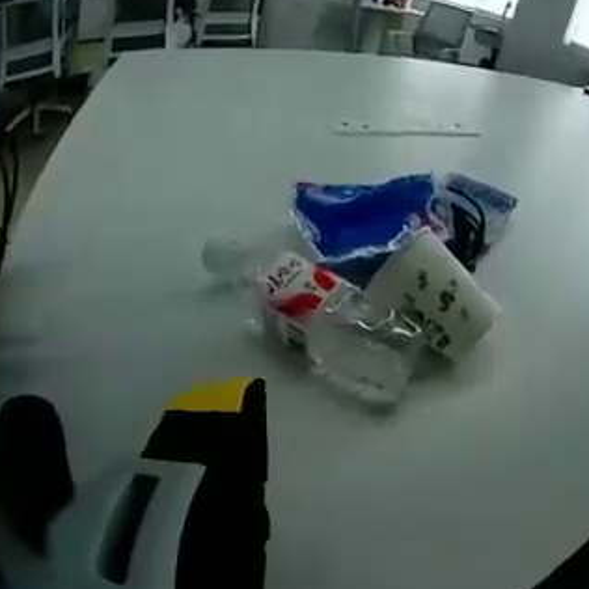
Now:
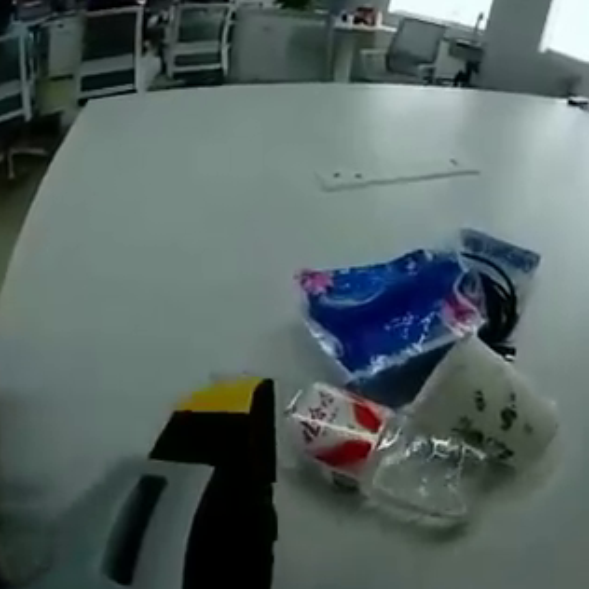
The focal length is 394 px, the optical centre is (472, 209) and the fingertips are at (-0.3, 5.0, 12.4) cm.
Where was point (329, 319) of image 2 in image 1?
[312, 212]
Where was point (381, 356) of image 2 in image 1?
[352, 249]
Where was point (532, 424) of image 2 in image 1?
[469, 311]
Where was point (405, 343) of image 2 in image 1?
[375, 243]
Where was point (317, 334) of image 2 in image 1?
[299, 221]
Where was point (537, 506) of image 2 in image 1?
[473, 397]
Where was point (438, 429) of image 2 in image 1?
[385, 304]
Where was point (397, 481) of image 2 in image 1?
[343, 348]
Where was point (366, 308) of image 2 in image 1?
[345, 207]
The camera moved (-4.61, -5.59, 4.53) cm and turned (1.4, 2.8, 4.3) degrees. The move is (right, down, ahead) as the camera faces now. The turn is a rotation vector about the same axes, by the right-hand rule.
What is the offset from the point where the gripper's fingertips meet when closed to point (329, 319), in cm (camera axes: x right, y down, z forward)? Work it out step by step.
Match in image 1: (312, 212)
Lens distortion: too large to triangulate
Depth: about 25.0 cm
Right of the camera: about -9.8 cm
Down from the camera: about 7.6 cm
From the fingertips = (right, down, depth) - fingertips = (-9.8, 7.6, 25.0) - (-0.3, 5.0, 12.4) = (-9.5, 2.6, 12.6) cm
If I closed now, would that point be between the fingertips? no
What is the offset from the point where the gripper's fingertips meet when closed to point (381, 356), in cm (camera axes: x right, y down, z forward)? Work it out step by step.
Match in image 1: (352, 249)
Lens distortion: too large to triangulate
Depth: about 25.5 cm
Right of the camera: about -6.3 cm
Down from the camera: about 10.2 cm
From the fingertips = (right, down, depth) - fingertips = (-6.3, 10.2, 25.5) - (-0.3, 5.0, 12.4) = (-6.0, 5.2, 13.1) cm
If I closed now, would that point be between the fingertips? no
